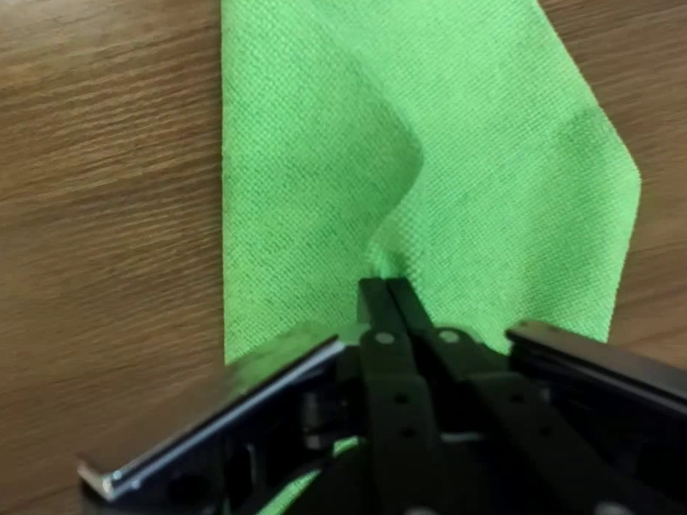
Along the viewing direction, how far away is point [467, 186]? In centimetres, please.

23.3 cm

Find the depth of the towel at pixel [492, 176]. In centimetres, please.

23.3 cm

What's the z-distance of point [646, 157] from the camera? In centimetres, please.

24.9 cm

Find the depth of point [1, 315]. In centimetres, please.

23.4 cm

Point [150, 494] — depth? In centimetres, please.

8.3 cm

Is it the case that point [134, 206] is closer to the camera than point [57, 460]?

yep

